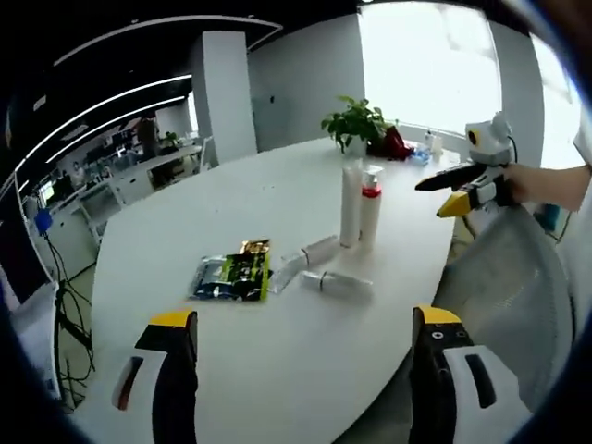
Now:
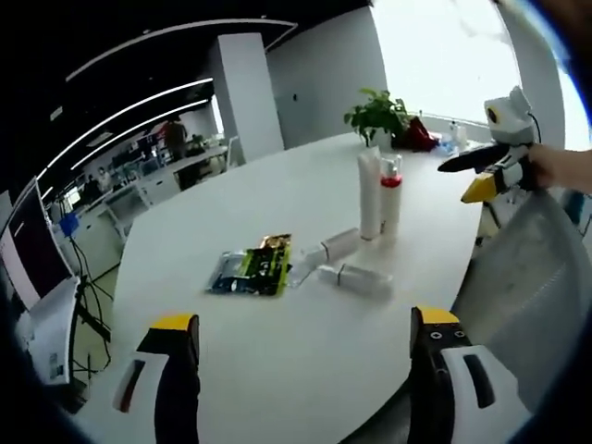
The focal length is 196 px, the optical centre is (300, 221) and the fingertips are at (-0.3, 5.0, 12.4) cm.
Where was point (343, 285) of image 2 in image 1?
[326, 291]
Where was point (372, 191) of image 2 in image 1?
[353, 201]
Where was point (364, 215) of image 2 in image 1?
[345, 223]
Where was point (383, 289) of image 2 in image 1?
[364, 295]
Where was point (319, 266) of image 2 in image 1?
[301, 273]
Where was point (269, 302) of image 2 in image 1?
[253, 307]
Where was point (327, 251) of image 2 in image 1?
[308, 257]
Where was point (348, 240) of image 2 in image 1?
[327, 247]
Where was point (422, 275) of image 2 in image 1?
[400, 281]
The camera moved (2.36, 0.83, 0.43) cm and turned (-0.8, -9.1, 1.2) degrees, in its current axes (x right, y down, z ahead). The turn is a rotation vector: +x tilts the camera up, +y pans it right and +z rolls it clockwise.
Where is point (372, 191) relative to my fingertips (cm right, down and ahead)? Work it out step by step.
In image 1: (353, 201)
Lens distortion: too large to triangulate
Depth ≈ 28.6 cm
Right of the camera ≈ 11.1 cm
Down from the camera ≈ -4.6 cm
From the fingertips = (right, down, depth) − fingertips = (11.1, -4.6, 28.6) − (-0.3, 5.0, 12.4) = (11.4, -9.6, 16.2) cm
Is that point where the fingertips would close? no
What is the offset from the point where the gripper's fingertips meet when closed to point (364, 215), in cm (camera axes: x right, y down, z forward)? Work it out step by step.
In image 1: (345, 223)
Lens distortion: too large to triangulate
Depth ≈ 31.1 cm
Right of the camera ≈ 10.7 cm
Down from the camera ≈ -1.1 cm
From the fingertips = (right, down, depth) − fingertips = (10.7, -1.1, 31.1) − (-0.3, 5.0, 12.4) = (11.0, -6.1, 18.7) cm
Is that point where the fingertips would close? no
